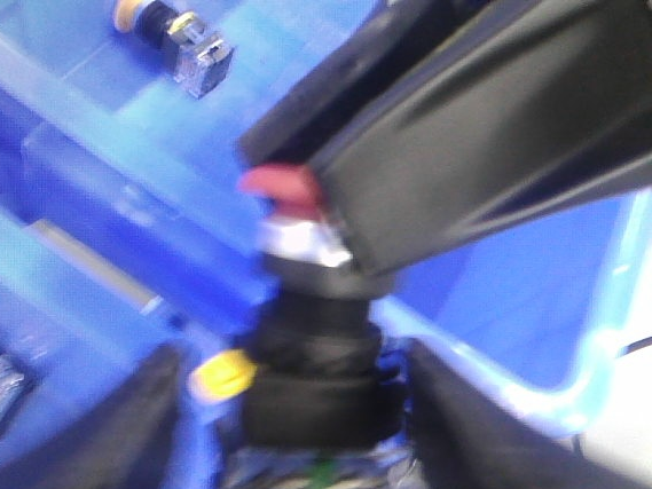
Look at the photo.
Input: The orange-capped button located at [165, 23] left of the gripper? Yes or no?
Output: yes
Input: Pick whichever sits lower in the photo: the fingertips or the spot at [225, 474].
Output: the spot at [225, 474]
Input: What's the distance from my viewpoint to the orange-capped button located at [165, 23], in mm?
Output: 373 millimeters
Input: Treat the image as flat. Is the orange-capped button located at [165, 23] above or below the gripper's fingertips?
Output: above
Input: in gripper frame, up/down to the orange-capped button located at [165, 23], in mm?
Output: 82 millimeters up
